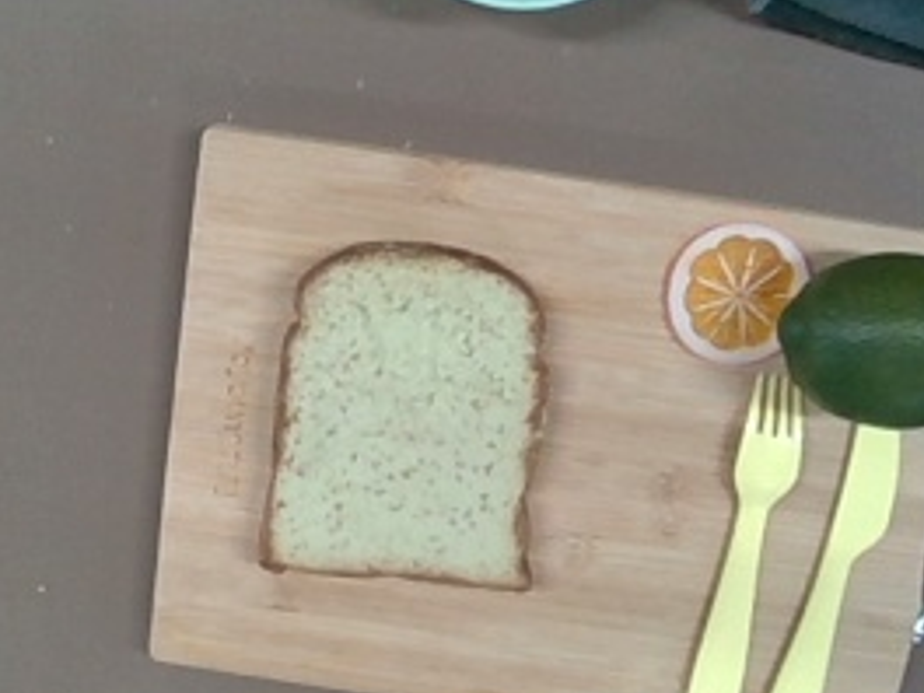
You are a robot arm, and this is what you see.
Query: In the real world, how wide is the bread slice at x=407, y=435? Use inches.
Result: Around 4.2 inches across.
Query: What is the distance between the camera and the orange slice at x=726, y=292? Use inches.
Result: I'd say 21.3 inches.
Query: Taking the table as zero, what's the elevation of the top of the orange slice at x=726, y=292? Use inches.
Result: It reaches 0.7 inches.
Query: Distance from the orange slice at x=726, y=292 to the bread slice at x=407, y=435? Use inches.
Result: It comes to 5.6 inches.
